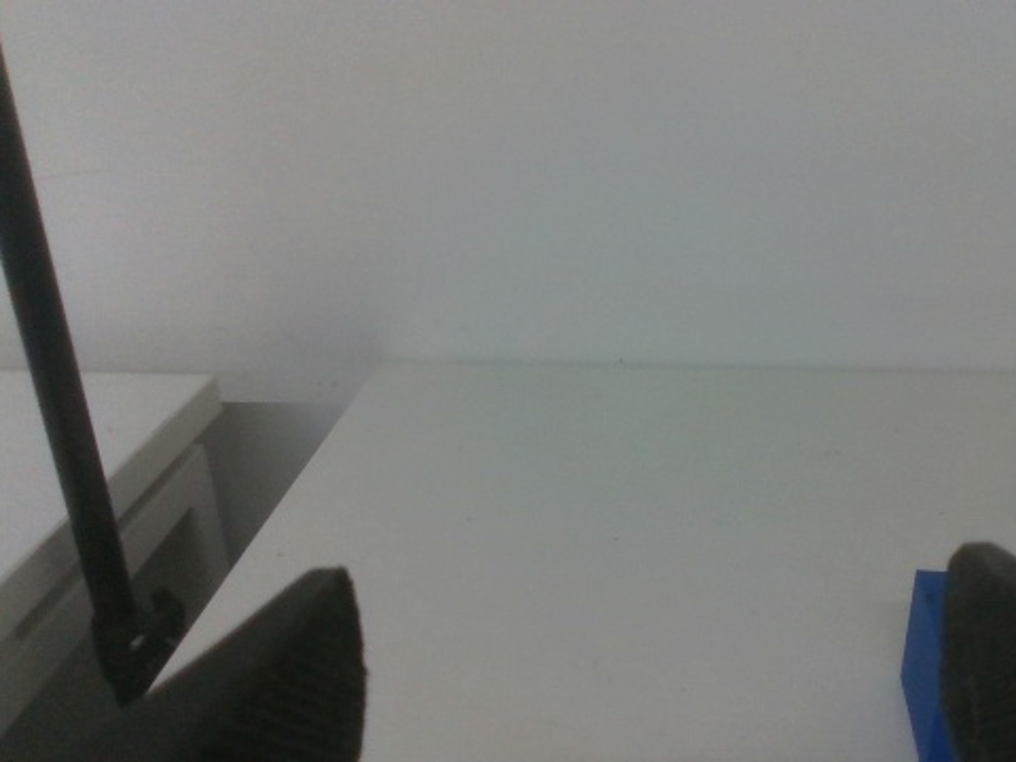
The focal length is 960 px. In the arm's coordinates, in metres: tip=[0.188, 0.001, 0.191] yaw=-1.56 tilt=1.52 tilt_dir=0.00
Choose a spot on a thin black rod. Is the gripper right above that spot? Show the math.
Thin black rod: pixel (47, 363)
Where the gripper would land: below the image
Error right in the image ≈ -0.253 m
Error up in the image ≈ 0.293 m
Image right, in the arm's axes = (cos(yaw), sin(yaw)) = (cos(-1.56), sin(-1.56)) = (0.011, -1.000)
Image up, in the arm's axes = (-sin(yaw), cos(yaw)) = (1.000, 0.011)
Move = error right · image right + error up · image up = -0.253 · (0.011, -1.000) + 0.293 · (1.000, 0.011) = (0.290, 0.256) m
Goal = tip + move = (0.188, 0.001) + (0.290, 0.256) = (0.478, 0.257) m
Distance to move = √(0.290² + 0.256²) = 0.387 m
Lined up (within 0.02 m)? 0.387 ≥ 0.02, so no
